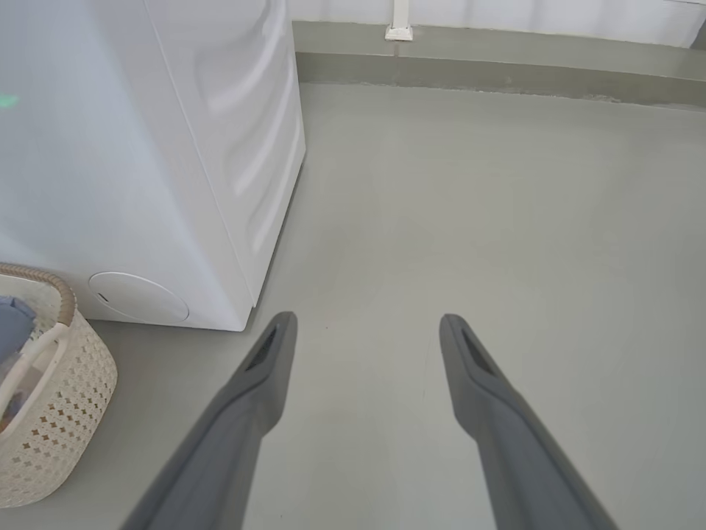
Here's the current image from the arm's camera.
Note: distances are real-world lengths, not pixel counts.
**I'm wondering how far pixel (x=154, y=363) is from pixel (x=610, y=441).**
51.4 centimeters

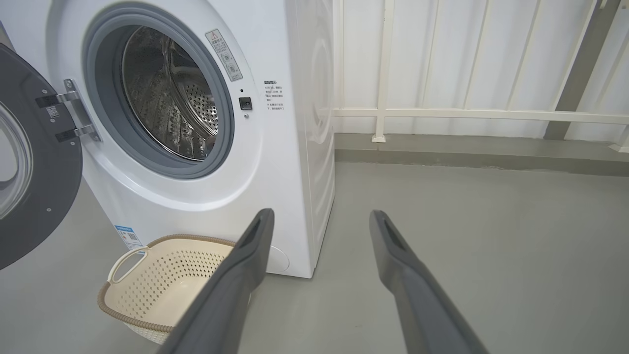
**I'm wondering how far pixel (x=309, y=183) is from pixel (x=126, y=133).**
42.1 centimeters

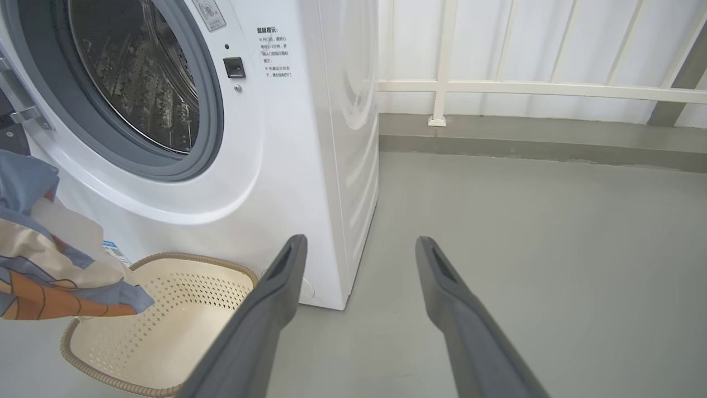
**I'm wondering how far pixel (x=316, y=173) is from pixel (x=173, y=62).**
54.1 centimeters

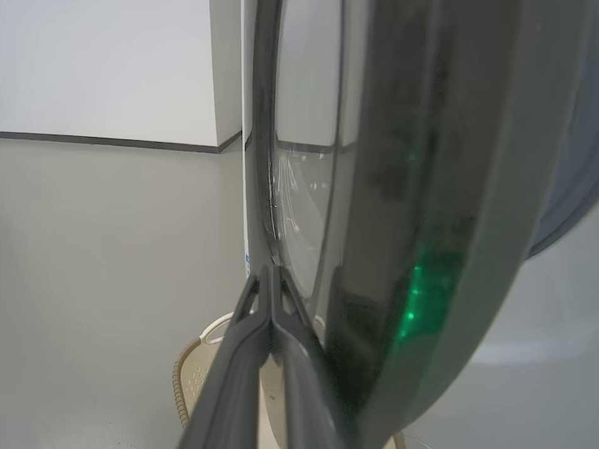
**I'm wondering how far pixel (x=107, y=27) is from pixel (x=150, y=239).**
105.6 centimeters

